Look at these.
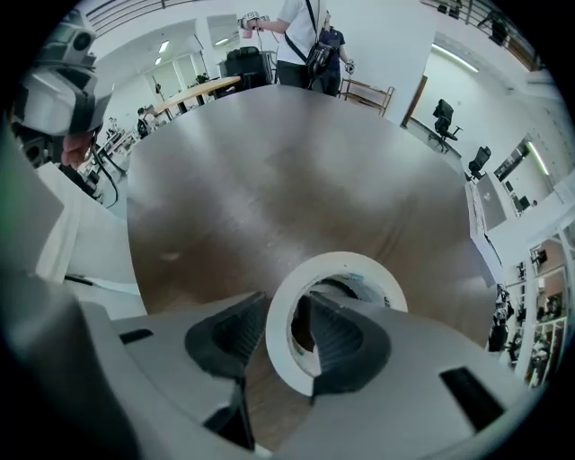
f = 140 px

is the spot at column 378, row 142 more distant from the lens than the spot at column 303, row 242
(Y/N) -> Y
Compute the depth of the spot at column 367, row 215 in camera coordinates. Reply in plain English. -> I'd estimate 18.4 cm.
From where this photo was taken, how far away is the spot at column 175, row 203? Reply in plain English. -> It's 19.0 cm away.
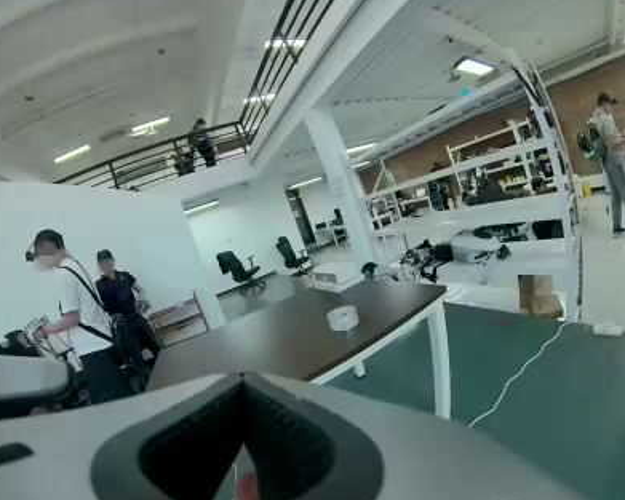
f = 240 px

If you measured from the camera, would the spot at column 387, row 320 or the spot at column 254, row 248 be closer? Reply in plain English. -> The spot at column 387, row 320 is nearer the lens.
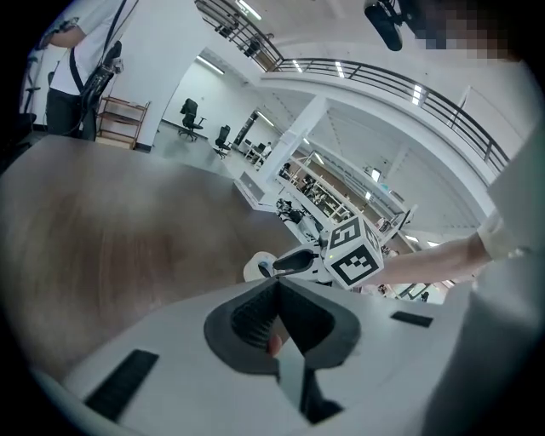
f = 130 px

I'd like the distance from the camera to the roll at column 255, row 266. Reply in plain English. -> Close to 31.6 cm.
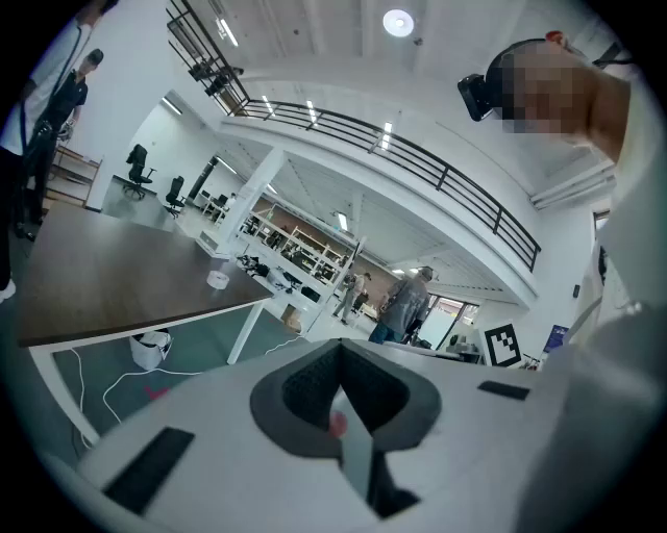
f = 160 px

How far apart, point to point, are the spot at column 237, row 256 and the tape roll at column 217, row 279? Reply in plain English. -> Around 219.3 cm, point to point.
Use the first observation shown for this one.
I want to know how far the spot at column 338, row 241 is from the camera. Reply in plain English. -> 16.6 cm from the camera.
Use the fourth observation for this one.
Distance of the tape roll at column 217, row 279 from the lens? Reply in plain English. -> 71.3 cm, roughly.
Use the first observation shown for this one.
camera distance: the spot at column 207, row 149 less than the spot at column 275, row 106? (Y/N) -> Y
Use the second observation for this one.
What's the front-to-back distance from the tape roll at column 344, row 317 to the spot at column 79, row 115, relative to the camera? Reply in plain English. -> 329.5 cm behind.
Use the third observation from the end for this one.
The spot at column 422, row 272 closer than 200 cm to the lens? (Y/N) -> N
